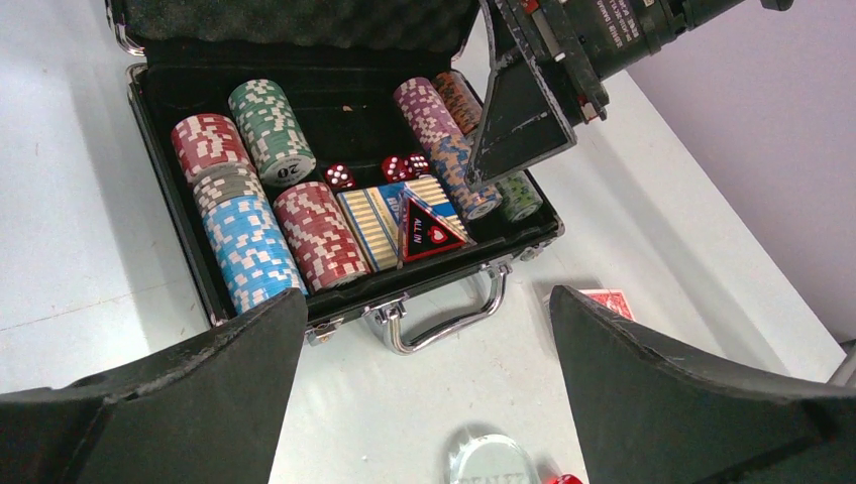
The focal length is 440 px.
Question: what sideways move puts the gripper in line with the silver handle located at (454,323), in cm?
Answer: 2.1 centimetres to the right.

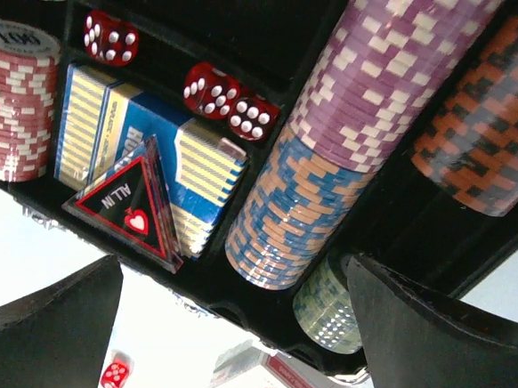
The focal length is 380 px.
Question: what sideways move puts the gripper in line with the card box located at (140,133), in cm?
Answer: 4.2 centimetres to the left.

